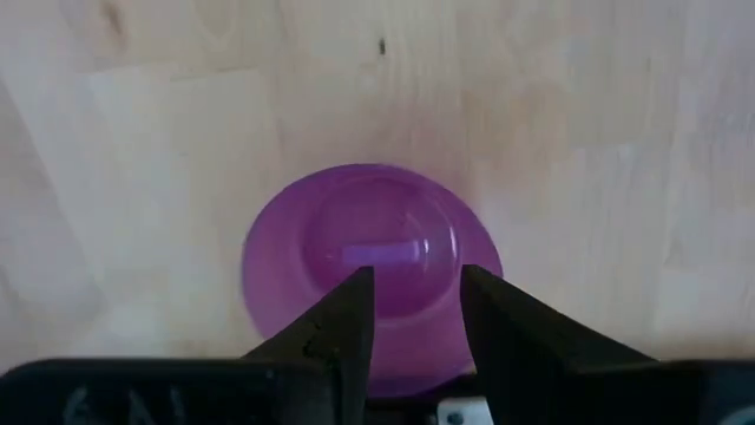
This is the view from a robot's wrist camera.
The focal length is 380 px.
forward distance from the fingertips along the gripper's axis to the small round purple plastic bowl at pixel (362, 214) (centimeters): 8.7
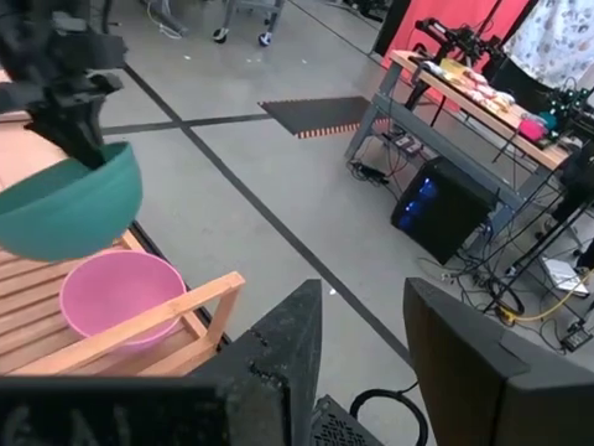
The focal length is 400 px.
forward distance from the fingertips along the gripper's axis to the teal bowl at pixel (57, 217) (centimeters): 20.7
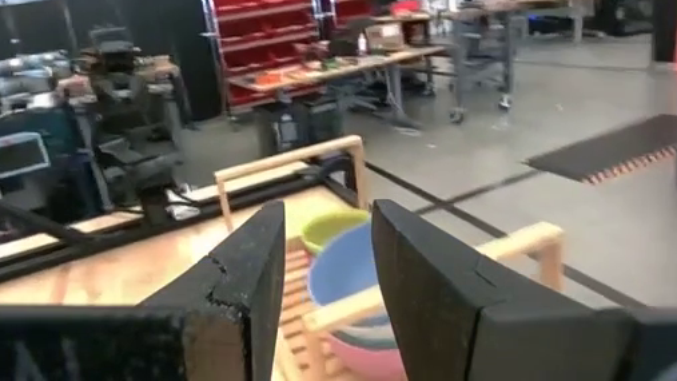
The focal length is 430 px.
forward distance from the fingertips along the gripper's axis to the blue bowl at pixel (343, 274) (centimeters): 32.0
